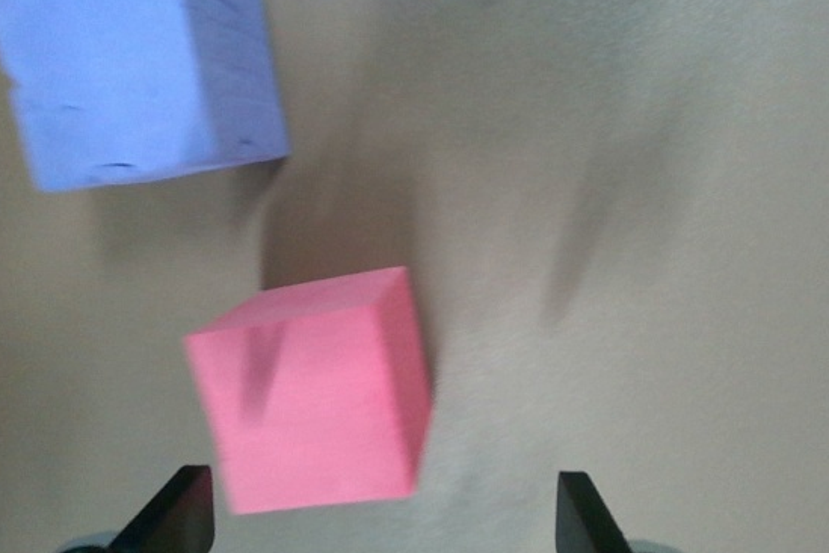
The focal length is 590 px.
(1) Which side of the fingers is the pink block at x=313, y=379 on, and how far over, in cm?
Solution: 2.2 centimeters to the left
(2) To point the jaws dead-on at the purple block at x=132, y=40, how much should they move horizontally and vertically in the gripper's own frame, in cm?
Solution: 7.0 centimeters to the left / 12.8 centimeters up
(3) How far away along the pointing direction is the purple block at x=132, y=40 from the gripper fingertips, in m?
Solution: 0.007 meters
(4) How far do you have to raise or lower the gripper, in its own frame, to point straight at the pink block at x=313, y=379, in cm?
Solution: 3.2 centimeters up
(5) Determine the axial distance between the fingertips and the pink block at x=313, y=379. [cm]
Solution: 1.0 centimeters
